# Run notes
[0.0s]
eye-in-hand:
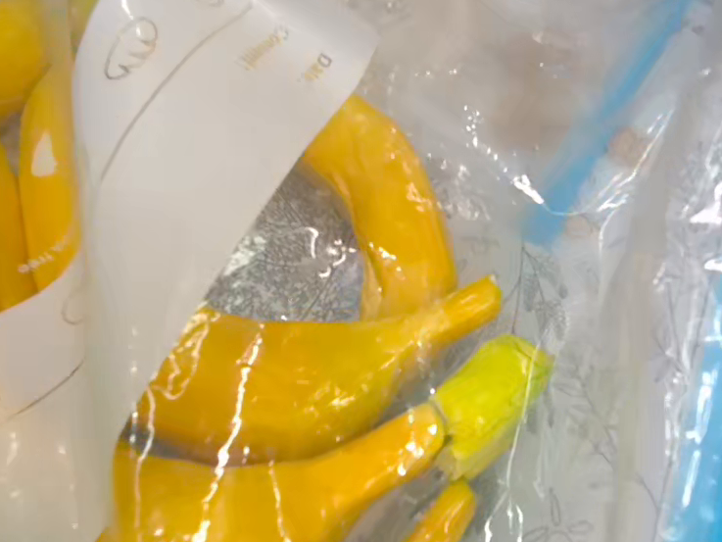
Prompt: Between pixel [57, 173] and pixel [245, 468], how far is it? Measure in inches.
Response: 3.6

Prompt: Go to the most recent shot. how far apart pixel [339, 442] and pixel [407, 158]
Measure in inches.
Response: 3.4

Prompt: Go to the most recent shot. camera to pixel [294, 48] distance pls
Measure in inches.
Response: 6.2

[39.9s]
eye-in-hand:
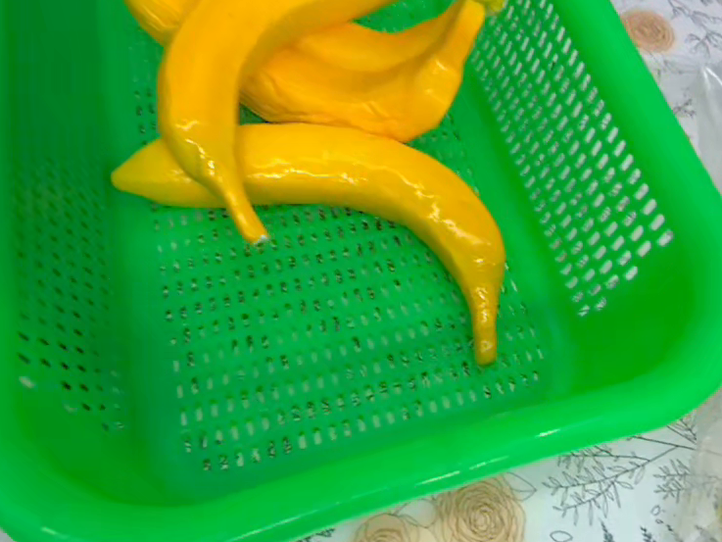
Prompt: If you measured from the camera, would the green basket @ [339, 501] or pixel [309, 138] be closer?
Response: green basket @ [339, 501]

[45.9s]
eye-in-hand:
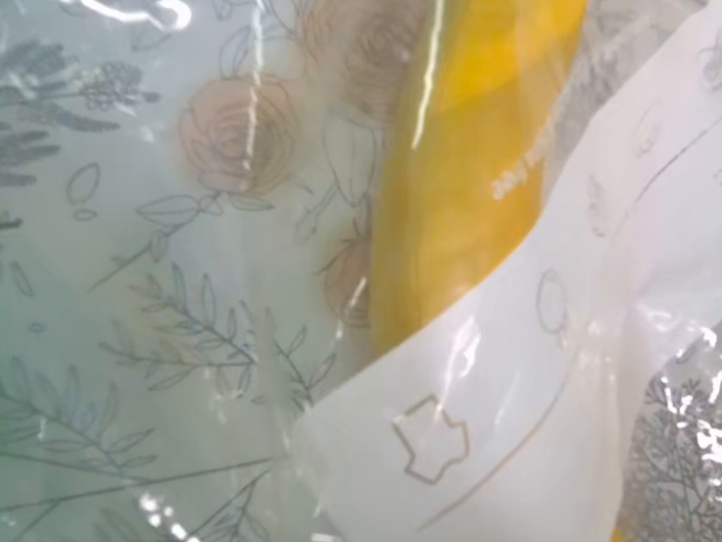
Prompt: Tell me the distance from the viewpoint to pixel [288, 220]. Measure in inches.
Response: 5.9

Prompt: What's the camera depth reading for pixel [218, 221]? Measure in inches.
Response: 5.8

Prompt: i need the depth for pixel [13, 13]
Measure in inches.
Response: 5.7

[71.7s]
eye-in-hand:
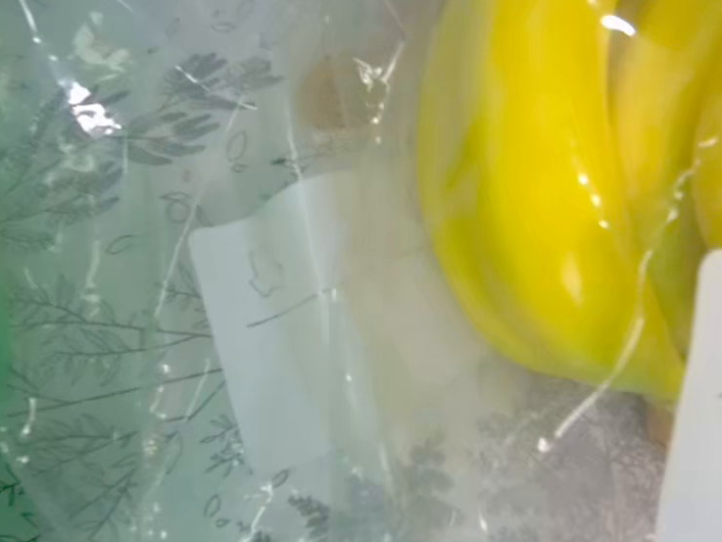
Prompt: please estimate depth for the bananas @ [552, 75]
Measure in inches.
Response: 4.8

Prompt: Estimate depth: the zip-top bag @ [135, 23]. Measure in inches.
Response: 8.0

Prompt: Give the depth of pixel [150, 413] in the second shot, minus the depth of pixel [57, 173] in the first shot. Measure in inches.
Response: 4.2

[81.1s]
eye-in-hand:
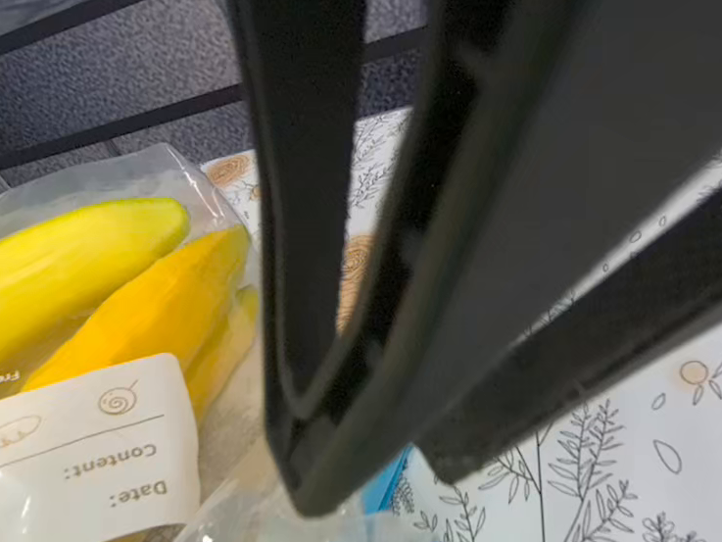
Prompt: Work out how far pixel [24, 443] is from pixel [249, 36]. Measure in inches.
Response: 5.9

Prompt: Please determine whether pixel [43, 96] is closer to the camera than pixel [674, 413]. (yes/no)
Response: No

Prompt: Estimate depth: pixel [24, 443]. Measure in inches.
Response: 7.3

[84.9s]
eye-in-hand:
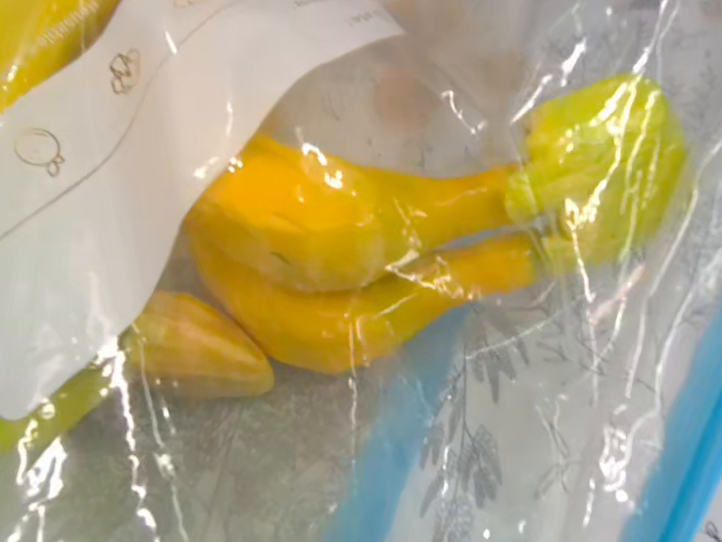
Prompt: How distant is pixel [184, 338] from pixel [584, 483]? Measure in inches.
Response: 4.2

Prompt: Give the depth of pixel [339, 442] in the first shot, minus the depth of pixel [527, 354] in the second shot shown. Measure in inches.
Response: -6.3

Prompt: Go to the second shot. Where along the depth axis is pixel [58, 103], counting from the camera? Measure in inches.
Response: 11.9

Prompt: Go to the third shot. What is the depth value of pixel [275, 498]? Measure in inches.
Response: 5.4

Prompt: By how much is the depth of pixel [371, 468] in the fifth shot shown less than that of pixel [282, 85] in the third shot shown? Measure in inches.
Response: 3.0

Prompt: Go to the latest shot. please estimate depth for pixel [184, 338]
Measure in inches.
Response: 7.0

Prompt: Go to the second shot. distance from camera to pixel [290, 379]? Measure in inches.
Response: 11.7

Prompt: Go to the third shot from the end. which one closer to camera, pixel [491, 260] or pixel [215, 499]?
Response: pixel [491, 260]

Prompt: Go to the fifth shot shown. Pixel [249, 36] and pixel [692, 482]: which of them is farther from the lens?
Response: pixel [692, 482]

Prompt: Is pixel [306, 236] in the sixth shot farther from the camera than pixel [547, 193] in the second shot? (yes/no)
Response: No

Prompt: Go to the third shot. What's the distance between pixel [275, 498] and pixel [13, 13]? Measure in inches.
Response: 4.2

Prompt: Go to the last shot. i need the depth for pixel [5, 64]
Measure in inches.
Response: 6.9

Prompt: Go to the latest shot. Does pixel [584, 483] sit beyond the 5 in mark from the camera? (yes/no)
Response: Yes

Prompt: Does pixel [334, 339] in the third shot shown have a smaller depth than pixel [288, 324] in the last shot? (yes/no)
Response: Yes

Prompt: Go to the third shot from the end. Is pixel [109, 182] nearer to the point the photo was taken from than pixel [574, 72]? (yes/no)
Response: No

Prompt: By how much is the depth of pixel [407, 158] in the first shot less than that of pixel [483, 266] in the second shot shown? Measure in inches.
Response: 4.0

